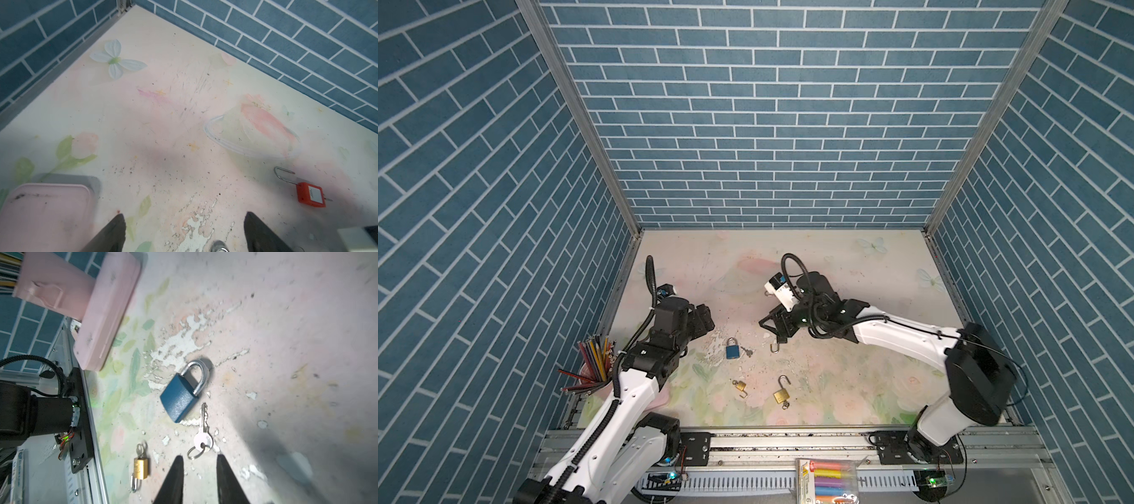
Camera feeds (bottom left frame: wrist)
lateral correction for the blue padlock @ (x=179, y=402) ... left
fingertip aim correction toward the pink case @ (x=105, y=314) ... left by 14.9 centimeters / up by 6.4 centimeters
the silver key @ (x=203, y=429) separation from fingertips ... 5.5 centimeters
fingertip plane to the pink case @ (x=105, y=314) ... 20.4 centimeters
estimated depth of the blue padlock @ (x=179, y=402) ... 15.4 centimeters
